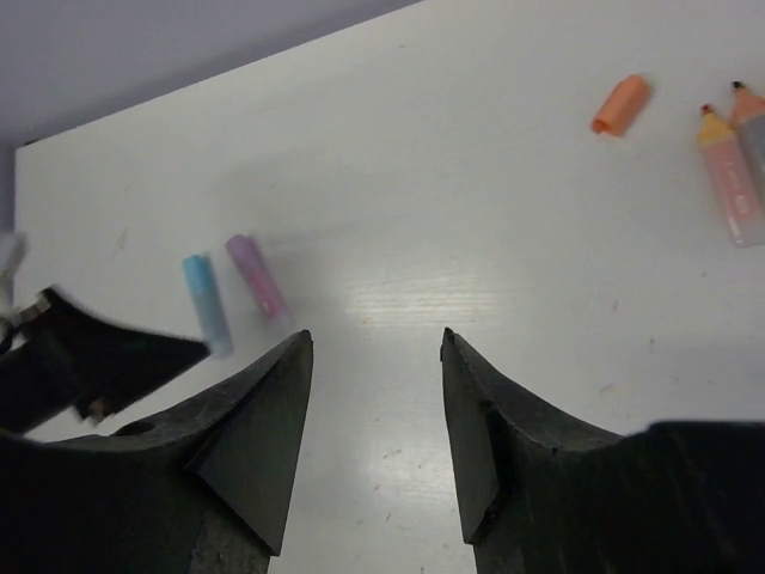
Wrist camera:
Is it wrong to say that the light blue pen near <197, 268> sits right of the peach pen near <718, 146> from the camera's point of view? Yes
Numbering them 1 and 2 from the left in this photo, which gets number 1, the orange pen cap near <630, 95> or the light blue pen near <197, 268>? The light blue pen
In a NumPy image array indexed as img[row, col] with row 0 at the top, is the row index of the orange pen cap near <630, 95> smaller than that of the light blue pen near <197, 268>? Yes
